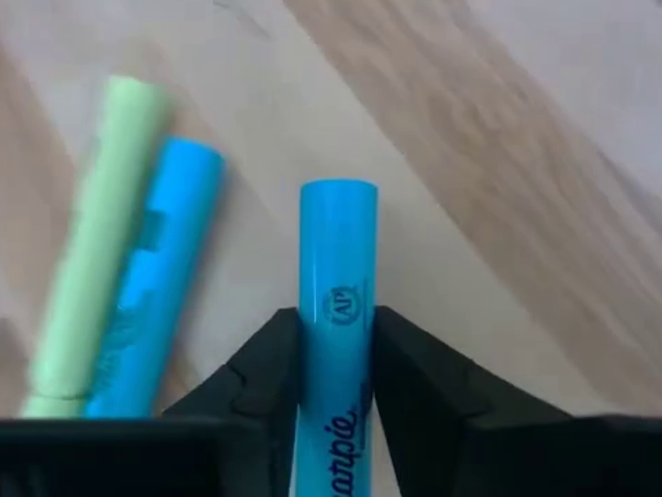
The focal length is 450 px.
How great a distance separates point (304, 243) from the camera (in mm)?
98

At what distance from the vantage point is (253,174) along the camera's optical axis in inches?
5.48

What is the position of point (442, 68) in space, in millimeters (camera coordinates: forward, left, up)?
(143, -34, 56)

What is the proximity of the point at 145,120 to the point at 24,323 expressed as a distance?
0.246 feet

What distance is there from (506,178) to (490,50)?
4.2 cm

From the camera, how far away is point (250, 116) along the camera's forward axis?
14.2 cm

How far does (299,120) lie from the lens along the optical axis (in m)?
0.141

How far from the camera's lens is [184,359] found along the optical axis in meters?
0.130

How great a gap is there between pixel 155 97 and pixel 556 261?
0.415ft

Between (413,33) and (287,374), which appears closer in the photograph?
(287,374)

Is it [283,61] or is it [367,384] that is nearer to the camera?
[367,384]

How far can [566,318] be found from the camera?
0.424ft

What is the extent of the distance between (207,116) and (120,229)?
1.83 inches

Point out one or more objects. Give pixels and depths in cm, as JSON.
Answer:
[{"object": "cyan marker", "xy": [334, 311], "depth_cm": 9.3}, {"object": "yellow marker", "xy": [99, 304], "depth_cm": 12.0}]

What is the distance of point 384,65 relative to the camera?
0.144 metres

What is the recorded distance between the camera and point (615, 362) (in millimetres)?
127

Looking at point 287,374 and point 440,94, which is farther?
point 440,94

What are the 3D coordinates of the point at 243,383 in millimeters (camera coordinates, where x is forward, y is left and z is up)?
(67, 13, -20)
